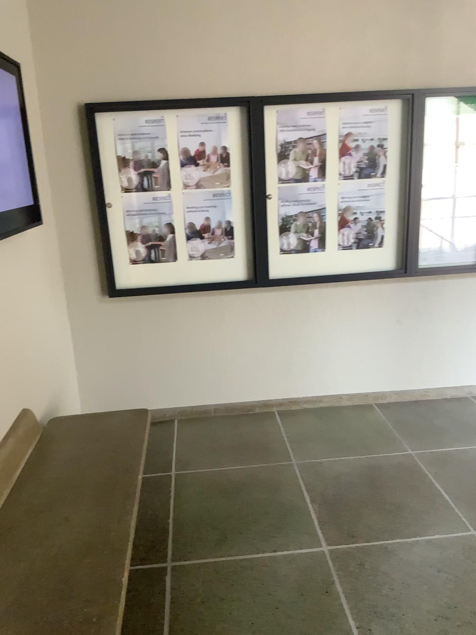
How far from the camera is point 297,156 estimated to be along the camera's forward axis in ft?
10.5

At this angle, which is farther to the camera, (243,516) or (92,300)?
(92,300)

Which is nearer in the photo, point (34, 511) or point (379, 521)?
point (34, 511)

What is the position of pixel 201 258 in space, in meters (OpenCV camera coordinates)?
(-0.23, -0.33, 3.32)

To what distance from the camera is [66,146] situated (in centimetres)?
307

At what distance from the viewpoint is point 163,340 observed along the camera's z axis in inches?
136

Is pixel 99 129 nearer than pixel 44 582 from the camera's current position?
No

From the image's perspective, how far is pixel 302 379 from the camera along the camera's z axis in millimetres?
3607

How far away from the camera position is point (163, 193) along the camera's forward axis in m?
3.19

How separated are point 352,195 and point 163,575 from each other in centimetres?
235

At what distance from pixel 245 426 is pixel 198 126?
1874mm

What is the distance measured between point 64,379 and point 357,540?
1.79m

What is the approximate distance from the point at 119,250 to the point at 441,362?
2.29 meters

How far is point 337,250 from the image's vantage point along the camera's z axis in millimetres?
3385

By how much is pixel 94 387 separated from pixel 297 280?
1.51 metres

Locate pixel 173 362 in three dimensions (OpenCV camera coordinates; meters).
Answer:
(-0.42, 0.34, 3.49)

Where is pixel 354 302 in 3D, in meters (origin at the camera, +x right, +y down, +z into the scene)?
(0.78, -0.05, 3.50)

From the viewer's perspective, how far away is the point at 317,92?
3113 millimetres

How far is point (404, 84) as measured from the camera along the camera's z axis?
3.14 m

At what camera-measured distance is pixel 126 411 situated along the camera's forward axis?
2.70 meters

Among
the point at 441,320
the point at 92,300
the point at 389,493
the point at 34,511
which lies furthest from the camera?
the point at 441,320

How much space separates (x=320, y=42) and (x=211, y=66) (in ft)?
2.12

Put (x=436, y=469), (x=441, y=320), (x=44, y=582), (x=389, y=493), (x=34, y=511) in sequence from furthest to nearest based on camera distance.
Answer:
(x=441, y=320) → (x=436, y=469) → (x=389, y=493) → (x=34, y=511) → (x=44, y=582)
